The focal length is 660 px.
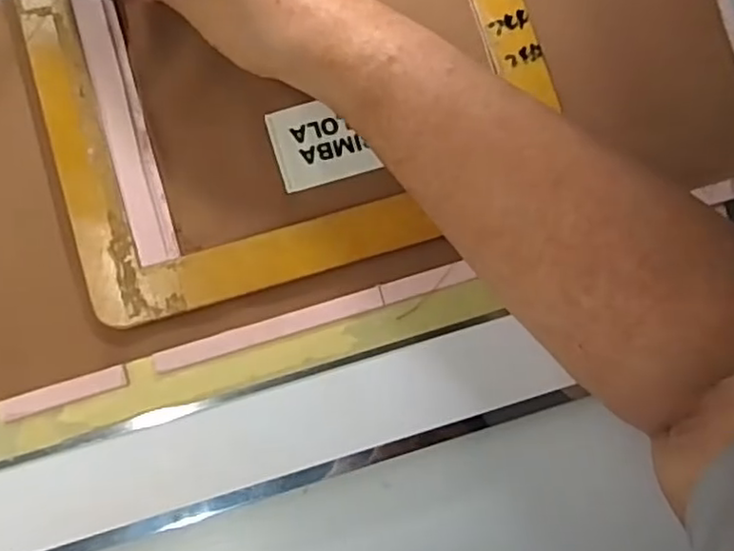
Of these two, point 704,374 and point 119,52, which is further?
point 119,52

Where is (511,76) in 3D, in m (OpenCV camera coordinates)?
(0.072, -0.099, 0.322)

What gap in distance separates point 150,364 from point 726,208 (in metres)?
0.29

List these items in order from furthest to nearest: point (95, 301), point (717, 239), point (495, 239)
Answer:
point (95, 301) → point (495, 239) → point (717, 239)

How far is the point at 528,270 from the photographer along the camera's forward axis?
0.864 feet

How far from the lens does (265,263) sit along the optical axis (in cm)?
31.4

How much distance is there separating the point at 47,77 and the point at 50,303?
107mm

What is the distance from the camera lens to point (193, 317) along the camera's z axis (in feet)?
1.02

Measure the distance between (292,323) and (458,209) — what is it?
0.10 m

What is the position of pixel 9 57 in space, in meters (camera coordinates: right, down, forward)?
(-0.173, -0.106, 0.330)

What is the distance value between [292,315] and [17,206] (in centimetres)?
14.1

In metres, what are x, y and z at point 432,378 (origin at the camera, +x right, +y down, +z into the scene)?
(0.032, 0.049, 0.313)

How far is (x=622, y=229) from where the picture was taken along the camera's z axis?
0.806 ft

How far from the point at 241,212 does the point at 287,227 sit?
23 mm

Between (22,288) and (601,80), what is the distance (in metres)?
0.30

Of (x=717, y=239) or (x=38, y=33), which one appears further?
(x=38, y=33)

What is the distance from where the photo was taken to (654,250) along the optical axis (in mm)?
241

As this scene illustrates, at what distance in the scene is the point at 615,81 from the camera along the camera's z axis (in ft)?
1.11

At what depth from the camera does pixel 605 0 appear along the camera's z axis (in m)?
0.34

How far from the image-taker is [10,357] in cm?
31.2

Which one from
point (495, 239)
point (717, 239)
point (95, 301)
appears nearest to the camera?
point (717, 239)

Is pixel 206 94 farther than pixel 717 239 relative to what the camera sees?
Yes

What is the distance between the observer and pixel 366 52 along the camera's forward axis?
0.861 feet
